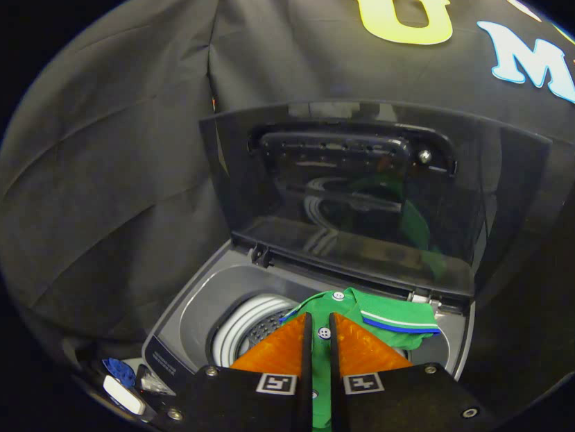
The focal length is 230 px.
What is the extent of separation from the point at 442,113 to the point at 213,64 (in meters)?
0.723

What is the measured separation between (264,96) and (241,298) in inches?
24.48

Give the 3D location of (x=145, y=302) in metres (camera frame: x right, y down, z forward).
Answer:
(-0.532, 0.342, 0.645)

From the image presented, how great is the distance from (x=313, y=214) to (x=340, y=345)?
0.183 metres

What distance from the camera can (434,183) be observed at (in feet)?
0.526

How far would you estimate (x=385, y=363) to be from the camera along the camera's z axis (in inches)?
2.85

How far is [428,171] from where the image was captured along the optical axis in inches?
6.13

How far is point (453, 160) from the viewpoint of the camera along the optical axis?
13.8cm

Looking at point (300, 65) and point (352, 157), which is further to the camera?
point (300, 65)

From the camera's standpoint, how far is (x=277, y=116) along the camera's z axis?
20.0 cm

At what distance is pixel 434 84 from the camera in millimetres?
436

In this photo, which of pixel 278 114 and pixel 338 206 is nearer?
pixel 278 114

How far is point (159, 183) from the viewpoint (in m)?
0.606

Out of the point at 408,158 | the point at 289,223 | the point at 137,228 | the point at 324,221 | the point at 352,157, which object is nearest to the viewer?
the point at 408,158

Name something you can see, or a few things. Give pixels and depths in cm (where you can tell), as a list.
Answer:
- lid (354, 189): 20.6 cm
- green shirt (354, 315)
- washing machine (187, 308): 29.6 cm

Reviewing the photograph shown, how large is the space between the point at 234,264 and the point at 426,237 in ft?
0.911

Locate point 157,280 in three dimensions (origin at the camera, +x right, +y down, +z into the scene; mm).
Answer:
(-469, 250, 674)

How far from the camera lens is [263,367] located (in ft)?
0.254
